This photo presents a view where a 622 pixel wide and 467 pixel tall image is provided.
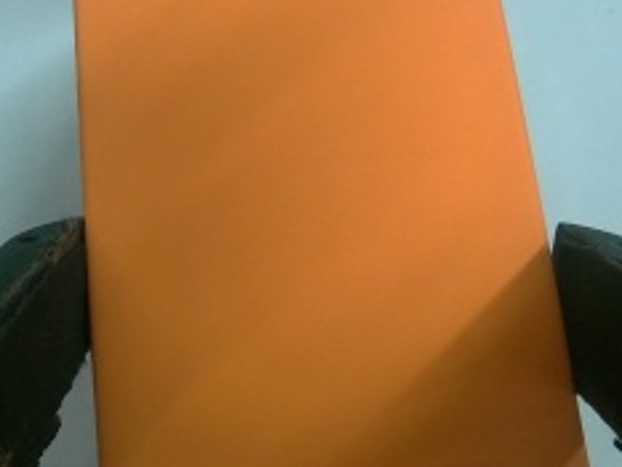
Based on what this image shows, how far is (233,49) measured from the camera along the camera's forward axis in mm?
88

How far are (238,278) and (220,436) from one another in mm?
22

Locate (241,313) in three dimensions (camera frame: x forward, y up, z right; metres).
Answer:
(0.082, -0.011, -0.010)

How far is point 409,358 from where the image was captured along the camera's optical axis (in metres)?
0.082

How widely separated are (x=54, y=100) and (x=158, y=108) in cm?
9.3

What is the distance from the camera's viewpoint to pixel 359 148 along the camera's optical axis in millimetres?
87

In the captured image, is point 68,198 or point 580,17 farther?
point 580,17

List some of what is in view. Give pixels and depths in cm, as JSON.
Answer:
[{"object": "case", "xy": [302, 164], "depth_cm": 8.6}]

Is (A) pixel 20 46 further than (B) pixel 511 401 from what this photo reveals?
Yes

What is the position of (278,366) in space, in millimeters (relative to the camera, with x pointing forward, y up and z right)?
(81, -19, -5)

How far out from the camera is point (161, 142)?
0.281 ft

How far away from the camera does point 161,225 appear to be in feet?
0.275

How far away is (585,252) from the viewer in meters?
0.083

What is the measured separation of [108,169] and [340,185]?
35 mm

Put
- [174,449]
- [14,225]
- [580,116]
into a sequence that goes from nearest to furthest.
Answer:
[174,449], [14,225], [580,116]

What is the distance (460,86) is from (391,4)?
0.056 ft

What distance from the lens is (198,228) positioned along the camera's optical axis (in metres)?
0.084

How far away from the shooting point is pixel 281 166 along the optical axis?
0.086 meters
